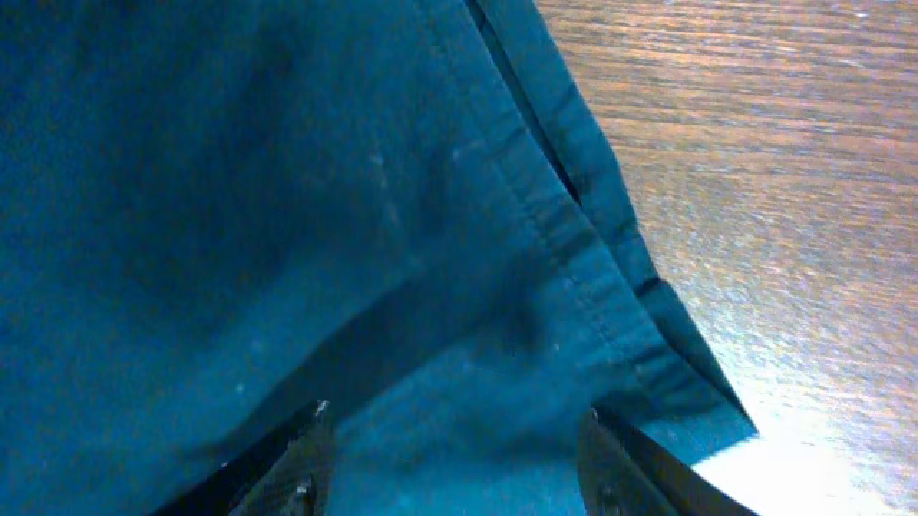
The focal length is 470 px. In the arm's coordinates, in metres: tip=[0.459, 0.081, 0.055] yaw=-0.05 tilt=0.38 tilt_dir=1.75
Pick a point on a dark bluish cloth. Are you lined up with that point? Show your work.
Dark bluish cloth: pixel (317, 214)
Spot straight below the gripper: (470, 356)
Error right in the image ≈ -0.049 m
Error up in the image ≈ 0.045 m
Image right, in the arm's axes = (cos(yaw), sin(yaw)) = (cos(-0.05), sin(-0.05)) = (0.999, -0.050)
Image up, in the arm's axes = (-sin(yaw), cos(yaw)) = (0.050, 0.999)
Move = error right × image right + error up × image up = -0.049 × (0.999, -0.050) + 0.045 × (0.050, 0.999) = (-0.047, 0.047) m
New position = tip + move = (0.459, 0.081) + (-0.047, 0.047) = (0.412, 0.128) m
Distance to move = √((-0.047)² + 0.047²) = 0.066 m
Lined up (within 0.02 m)? 0.066 ≥ 0.02, so no
